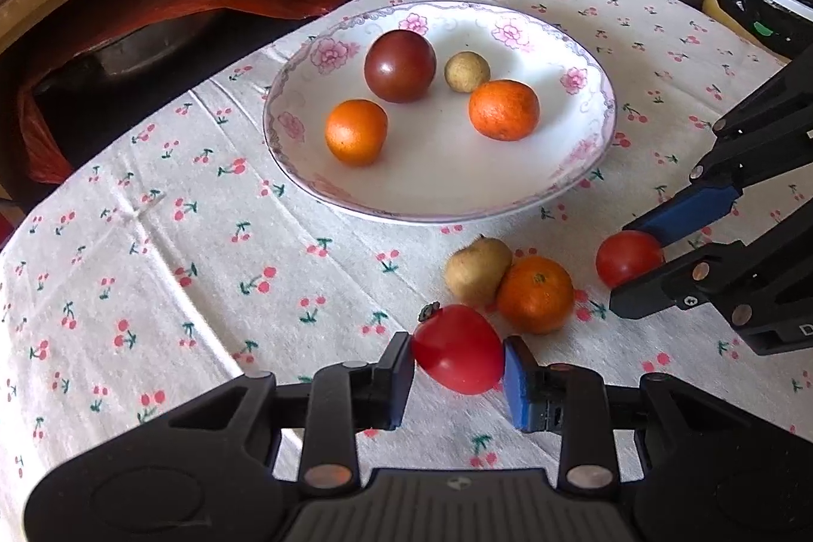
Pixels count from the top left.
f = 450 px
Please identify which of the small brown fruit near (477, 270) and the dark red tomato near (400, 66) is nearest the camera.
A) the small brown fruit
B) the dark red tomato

A

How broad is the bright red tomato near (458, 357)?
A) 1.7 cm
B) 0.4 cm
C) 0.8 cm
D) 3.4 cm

D

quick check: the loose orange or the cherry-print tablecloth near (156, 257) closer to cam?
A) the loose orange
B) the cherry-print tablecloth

A

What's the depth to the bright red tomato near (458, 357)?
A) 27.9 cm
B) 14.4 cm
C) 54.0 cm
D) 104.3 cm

B

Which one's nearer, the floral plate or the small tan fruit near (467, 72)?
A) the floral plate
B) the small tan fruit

A

